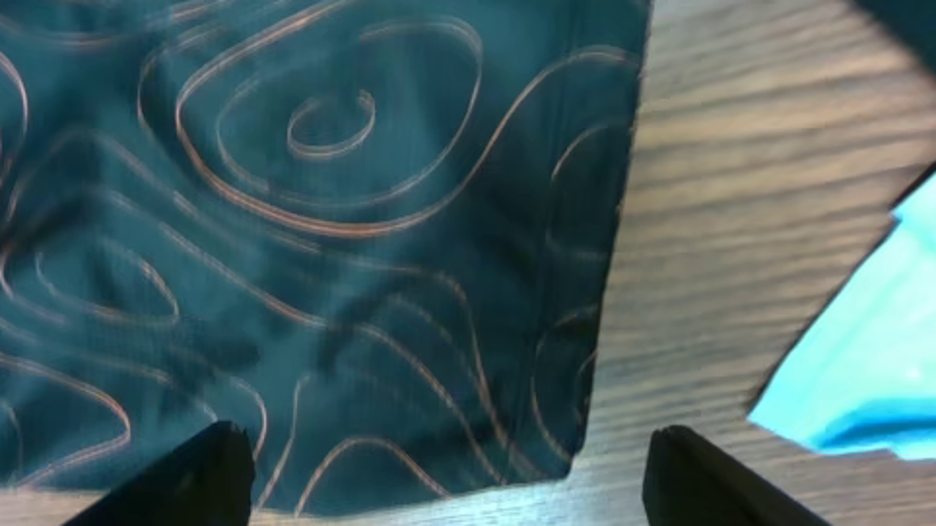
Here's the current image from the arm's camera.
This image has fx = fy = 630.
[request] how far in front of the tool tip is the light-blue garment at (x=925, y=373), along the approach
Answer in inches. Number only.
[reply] 3
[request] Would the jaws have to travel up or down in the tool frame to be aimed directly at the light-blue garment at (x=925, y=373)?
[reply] down
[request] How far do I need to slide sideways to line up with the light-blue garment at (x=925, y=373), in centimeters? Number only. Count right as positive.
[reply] 14
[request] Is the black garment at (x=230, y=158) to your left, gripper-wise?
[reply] Yes.
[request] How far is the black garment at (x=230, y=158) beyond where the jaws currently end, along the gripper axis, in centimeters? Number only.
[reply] 11
